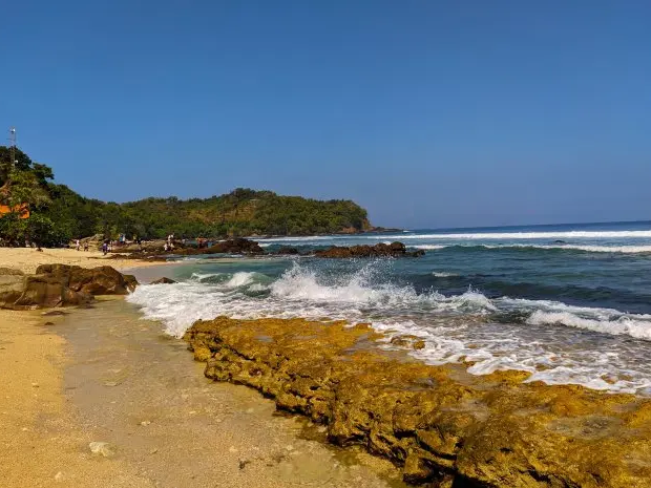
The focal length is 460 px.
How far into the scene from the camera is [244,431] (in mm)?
4601

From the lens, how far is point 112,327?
9.90 m

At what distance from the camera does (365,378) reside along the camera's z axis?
4.82 m

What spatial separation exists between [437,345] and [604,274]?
13426mm

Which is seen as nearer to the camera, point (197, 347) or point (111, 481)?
point (111, 481)

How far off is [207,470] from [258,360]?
2370 millimetres

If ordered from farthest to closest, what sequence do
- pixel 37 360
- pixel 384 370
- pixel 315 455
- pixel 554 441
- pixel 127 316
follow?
pixel 127 316
pixel 37 360
pixel 384 370
pixel 315 455
pixel 554 441

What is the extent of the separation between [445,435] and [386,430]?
625mm

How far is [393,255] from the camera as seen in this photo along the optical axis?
1422 inches

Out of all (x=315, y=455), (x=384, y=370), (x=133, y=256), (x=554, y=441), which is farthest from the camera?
(x=133, y=256)

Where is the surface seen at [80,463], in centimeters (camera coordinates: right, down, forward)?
(-206, 184, 382)

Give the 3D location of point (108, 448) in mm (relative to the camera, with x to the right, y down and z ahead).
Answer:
(-1958, 1850, 4115)

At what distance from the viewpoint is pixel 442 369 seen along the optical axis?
512 centimetres

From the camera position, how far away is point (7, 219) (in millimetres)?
39375

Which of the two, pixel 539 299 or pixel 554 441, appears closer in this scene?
pixel 554 441

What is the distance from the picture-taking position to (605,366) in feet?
17.7

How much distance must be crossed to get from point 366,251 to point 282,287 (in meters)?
24.4

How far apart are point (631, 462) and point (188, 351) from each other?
651 centimetres

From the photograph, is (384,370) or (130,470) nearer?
(130,470)

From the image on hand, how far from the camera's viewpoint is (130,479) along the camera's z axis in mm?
3635

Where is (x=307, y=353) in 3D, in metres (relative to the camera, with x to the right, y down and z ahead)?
(-0.24, 1.41, 5.90)

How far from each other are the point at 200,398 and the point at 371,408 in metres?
2.35

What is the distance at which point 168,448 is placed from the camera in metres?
4.20
